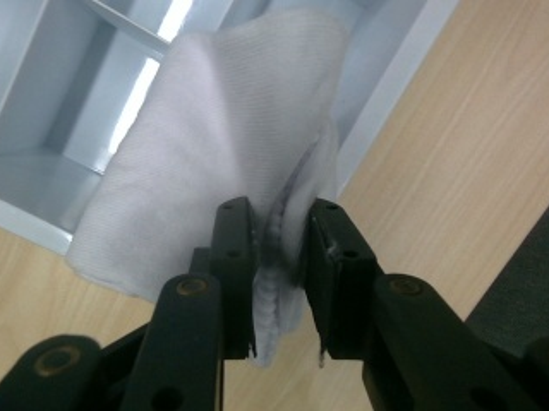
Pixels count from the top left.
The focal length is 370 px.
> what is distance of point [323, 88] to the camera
3.8in.
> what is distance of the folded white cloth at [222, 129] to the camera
3.9in.
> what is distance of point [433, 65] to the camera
8.4in.
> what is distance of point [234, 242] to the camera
3.2in.
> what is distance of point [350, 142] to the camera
5.2in.
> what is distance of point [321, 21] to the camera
3.7in.
